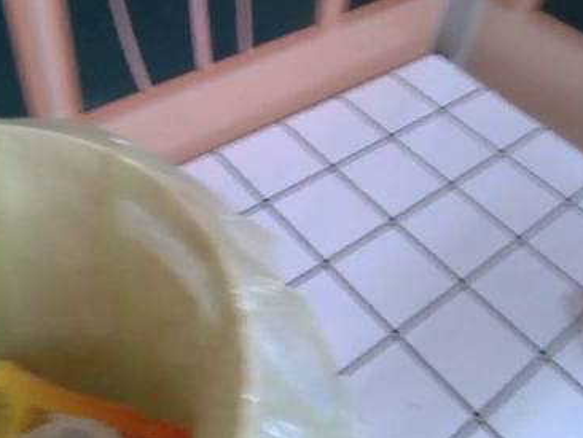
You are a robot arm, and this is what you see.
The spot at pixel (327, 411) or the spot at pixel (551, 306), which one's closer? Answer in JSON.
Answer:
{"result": "spot at pixel (327, 411)"}
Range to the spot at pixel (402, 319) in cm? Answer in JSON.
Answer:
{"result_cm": 61.4}
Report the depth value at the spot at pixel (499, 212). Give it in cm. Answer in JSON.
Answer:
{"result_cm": 72.2}
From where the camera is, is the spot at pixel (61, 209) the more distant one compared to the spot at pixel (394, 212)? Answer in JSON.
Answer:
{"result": false}
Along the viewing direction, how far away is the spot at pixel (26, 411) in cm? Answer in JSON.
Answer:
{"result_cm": 35.0}
